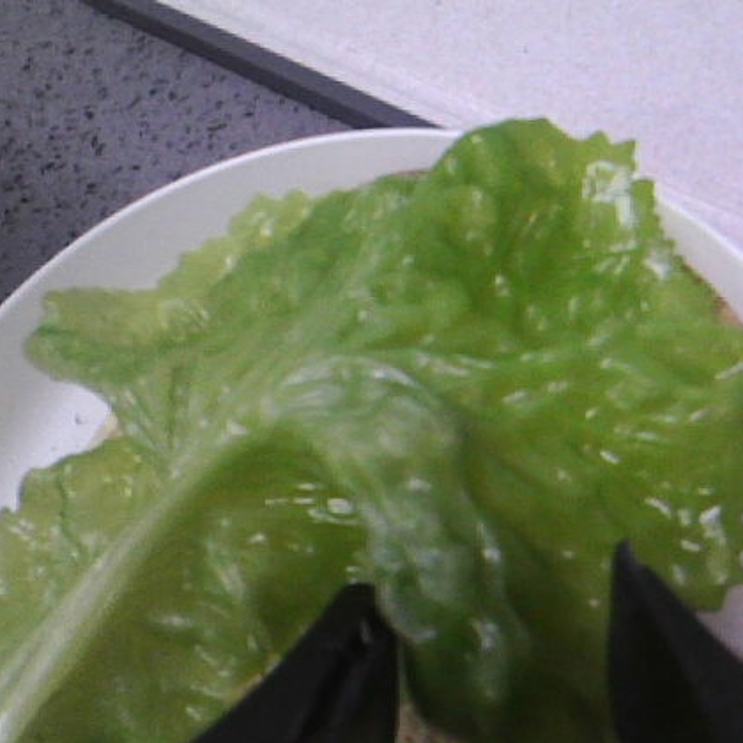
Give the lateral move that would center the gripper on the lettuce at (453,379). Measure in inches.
left: 0.3in
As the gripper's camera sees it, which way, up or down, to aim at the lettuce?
up
